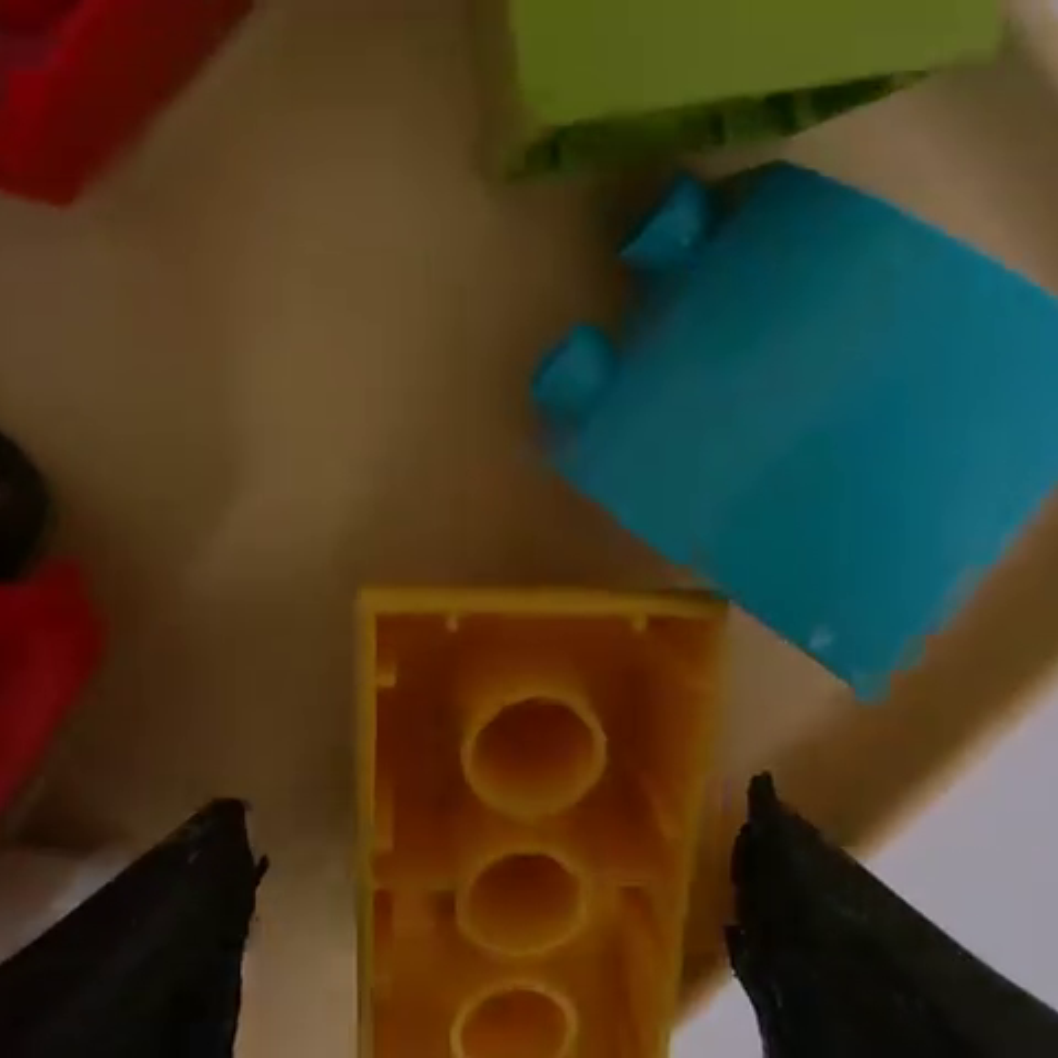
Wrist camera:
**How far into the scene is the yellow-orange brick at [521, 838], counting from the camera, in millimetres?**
81 millimetres

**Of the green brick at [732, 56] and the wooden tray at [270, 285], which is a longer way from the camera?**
the wooden tray

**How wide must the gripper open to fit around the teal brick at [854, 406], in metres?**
0.042 metres

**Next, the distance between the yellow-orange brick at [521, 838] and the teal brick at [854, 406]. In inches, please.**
1.9 inches

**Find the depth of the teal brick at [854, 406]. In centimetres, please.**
6.8 centimetres

